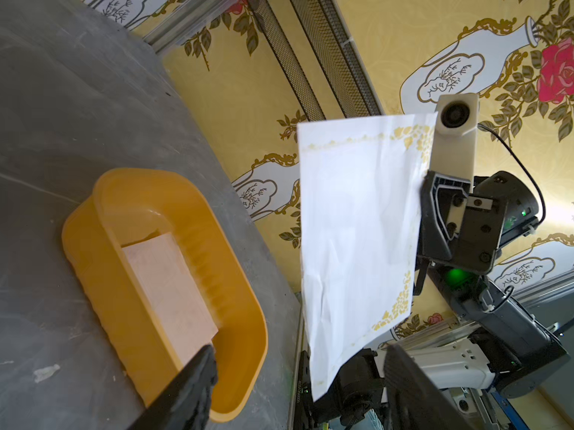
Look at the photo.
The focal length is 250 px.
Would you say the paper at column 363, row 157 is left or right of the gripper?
Right, I think.
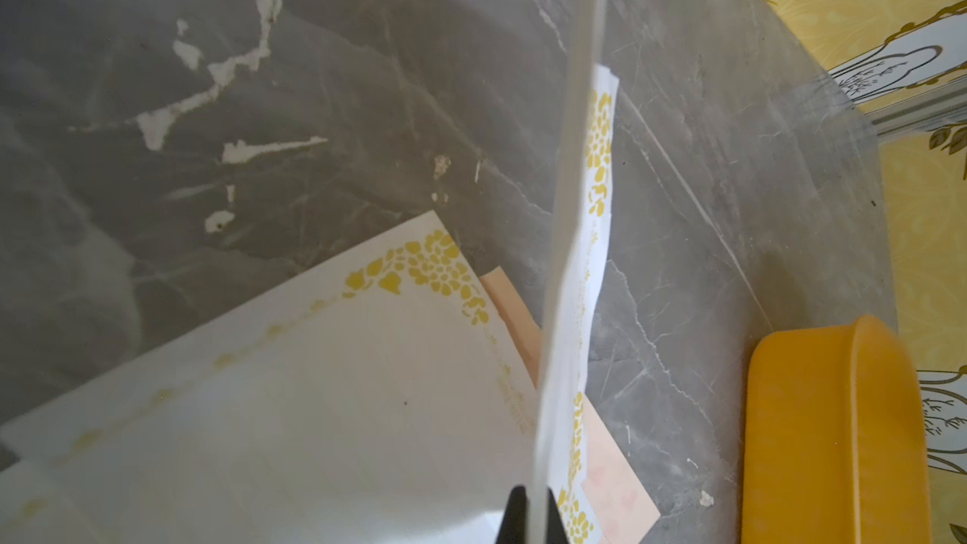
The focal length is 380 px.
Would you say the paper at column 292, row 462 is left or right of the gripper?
Left, I think.
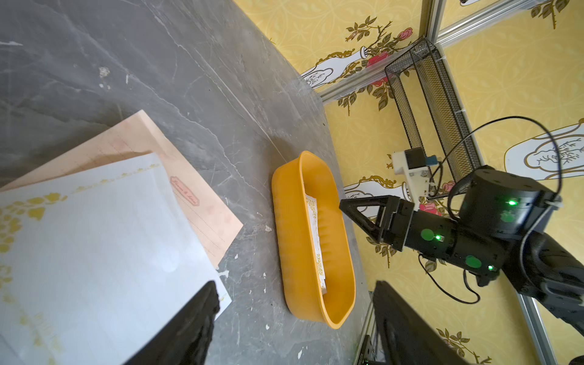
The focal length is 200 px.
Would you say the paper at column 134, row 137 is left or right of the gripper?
Left, I think.
